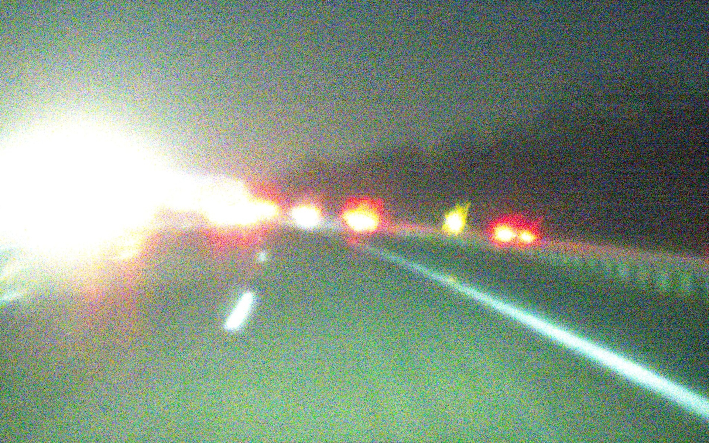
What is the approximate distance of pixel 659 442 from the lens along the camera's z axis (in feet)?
27.3

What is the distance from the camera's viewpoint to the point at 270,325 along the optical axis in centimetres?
1539

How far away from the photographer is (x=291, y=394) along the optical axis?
10.2m

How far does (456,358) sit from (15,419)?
5.15 m

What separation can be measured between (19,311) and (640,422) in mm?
10695

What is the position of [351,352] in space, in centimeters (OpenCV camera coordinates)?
(0, 135, 1266)

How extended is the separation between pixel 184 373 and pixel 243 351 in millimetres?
1781

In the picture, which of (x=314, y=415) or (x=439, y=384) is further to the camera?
(x=439, y=384)

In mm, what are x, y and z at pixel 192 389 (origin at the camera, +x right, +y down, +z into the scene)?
(-1285, 1378, 10161)

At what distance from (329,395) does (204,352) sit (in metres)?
2.78

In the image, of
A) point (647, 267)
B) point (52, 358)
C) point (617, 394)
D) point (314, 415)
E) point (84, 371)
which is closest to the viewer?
point (314, 415)

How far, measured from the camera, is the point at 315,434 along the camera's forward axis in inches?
328

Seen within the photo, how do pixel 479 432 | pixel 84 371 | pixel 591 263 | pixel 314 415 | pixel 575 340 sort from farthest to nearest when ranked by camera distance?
pixel 591 263, pixel 575 340, pixel 84 371, pixel 314 415, pixel 479 432

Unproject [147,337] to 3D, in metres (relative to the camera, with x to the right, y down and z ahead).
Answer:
(-2.33, 1.37, 14.47)

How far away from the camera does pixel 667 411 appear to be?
9139mm

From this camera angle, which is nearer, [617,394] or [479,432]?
[479,432]

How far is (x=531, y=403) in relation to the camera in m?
9.63

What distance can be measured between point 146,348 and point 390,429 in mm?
4949

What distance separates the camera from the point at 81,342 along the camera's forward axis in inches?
535

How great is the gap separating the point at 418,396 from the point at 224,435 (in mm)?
2201

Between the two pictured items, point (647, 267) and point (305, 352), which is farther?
point (647, 267)

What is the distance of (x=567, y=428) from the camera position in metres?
8.57

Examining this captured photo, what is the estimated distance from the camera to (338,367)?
11.8 meters
